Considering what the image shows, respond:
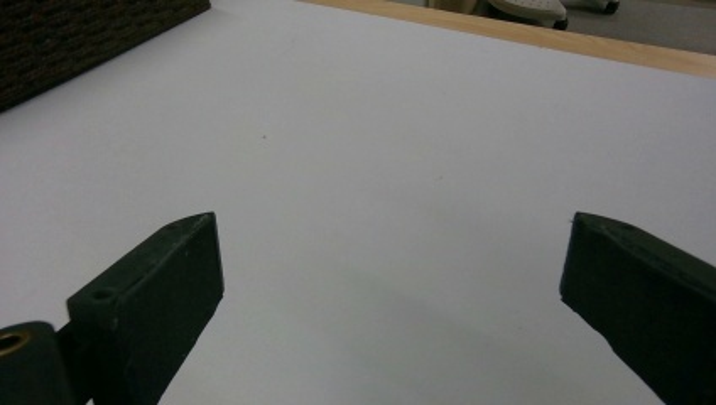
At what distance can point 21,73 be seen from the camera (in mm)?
350

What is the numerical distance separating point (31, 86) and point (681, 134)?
0.57 m

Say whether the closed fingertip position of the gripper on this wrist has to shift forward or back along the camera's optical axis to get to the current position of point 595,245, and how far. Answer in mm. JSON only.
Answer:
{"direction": "back", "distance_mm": 31}

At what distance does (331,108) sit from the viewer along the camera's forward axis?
0.32 metres

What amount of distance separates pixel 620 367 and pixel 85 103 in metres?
0.46

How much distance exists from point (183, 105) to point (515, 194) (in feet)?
0.97

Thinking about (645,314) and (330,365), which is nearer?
(645,314)

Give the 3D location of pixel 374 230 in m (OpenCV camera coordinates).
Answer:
(0.010, 0.018, 0.229)

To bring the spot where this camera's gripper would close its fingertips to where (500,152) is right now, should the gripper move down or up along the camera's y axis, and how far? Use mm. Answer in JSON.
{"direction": "up", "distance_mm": 43}

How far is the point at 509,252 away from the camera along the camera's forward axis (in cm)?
21.2

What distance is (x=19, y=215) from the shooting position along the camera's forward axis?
0.26 m

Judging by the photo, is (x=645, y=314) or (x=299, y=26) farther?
(x=299, y=26)

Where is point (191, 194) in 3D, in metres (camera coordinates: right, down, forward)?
(-0.118, -0.005, 0.260)

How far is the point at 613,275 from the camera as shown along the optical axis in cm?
7.7

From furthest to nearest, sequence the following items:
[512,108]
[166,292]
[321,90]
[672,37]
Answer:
[672,37] → [321,90] → [512,108] → [166,292]

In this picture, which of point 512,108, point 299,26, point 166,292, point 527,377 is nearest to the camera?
point 166,292

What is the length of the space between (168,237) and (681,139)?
0.34 meters

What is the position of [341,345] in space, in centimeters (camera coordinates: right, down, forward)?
(-0.8, 7.1, 18.3)

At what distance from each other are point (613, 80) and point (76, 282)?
17.21 inches

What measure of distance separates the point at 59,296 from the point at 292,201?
14.6cm

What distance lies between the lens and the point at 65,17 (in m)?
0.36

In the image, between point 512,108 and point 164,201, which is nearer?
point 164,201

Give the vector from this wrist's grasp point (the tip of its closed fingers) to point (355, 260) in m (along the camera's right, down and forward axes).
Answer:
(-0.010, 0.028, 0.103)

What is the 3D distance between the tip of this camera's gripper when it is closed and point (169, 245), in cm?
6.1

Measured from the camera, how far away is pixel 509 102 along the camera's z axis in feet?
1.02

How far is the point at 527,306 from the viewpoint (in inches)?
7.45

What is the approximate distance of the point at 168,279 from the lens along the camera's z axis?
70mm
